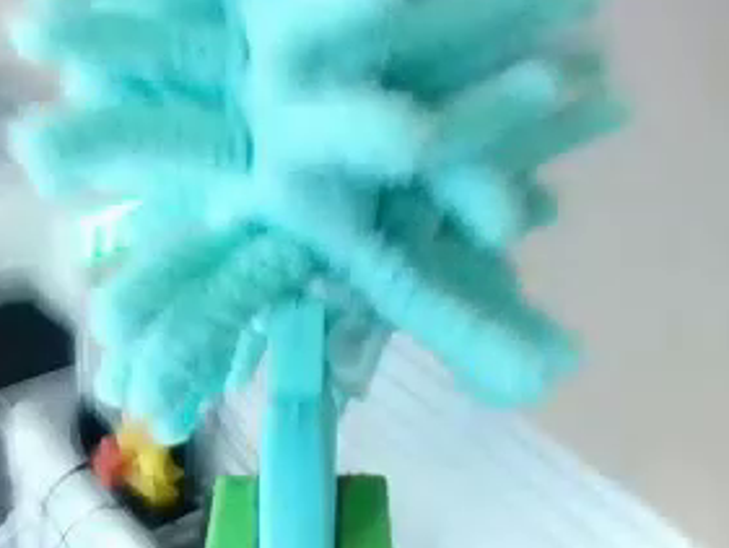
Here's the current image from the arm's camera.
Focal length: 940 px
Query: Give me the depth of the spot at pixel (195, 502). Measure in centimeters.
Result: 107.8 cm
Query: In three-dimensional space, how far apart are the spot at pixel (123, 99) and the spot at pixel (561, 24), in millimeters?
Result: 54 mm
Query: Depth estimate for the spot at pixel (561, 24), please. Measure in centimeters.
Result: 10.9 cm
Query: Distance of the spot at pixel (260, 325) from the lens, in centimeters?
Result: 11.1 cm
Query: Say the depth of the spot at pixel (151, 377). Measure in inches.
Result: 4.5 in
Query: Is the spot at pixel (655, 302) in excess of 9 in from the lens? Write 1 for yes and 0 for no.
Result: 1
